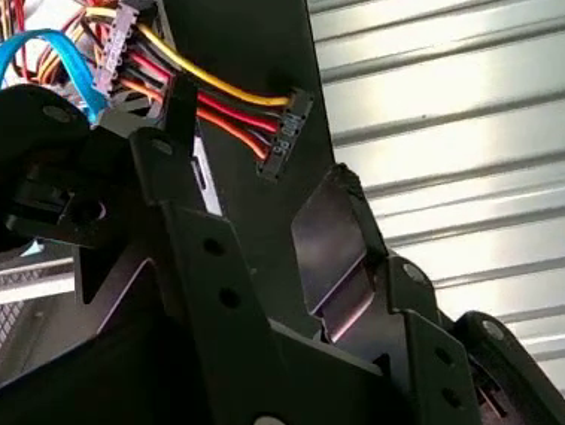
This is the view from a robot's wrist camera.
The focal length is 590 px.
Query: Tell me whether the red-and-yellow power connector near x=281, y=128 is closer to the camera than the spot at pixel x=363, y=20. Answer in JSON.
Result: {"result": true}
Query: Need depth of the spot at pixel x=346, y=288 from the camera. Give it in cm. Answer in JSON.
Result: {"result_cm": 12.6}
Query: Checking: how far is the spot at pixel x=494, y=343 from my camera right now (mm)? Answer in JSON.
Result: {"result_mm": 119}
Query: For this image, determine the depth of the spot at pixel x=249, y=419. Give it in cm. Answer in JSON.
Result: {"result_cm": 6.6}
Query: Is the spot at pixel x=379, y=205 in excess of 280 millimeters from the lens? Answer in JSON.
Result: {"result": true}
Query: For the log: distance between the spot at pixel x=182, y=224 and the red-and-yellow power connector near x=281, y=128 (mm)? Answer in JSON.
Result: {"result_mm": 67}
